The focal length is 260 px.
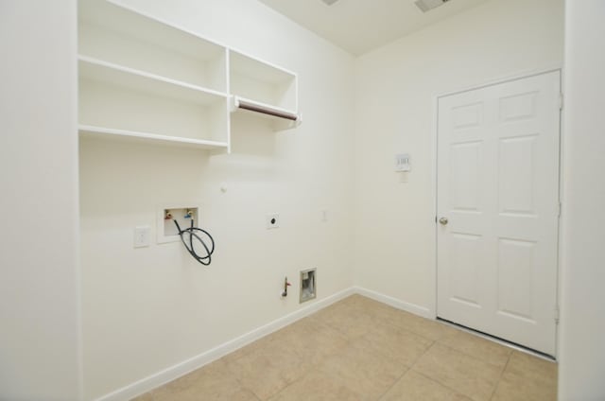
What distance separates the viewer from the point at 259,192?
2271 mm

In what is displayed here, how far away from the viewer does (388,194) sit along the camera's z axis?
290 cm

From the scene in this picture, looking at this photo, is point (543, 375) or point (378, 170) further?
point (378, 170)

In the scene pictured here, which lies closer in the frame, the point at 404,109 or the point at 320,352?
the point at 320,352

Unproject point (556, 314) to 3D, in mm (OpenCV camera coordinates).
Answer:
(1879, 843, 1956)

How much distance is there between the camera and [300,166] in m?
2.60

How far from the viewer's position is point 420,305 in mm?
2691

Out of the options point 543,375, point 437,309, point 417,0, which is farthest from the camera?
point 437,309

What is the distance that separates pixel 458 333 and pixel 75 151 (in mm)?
2951

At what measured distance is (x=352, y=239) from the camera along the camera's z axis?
322cm

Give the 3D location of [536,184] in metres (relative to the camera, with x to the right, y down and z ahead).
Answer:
(1.79, -0.12, 2.02)

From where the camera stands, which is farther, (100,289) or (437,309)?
(437,309)

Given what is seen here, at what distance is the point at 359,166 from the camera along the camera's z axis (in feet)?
10.4

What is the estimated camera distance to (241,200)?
7.04ft

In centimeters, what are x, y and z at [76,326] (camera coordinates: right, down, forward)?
(-86, 48, 101)

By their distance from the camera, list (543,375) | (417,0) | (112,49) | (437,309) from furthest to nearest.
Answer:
(437,309)
(417,0)
(543,375)
(112,49)

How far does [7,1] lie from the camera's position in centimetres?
87

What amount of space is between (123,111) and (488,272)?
299cm

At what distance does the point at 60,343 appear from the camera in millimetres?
972

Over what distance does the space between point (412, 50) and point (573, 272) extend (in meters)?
2.42

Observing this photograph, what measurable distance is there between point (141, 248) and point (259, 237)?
0.89 meters

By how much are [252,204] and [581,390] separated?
2.05 meters

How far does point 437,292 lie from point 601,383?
1.61 metres
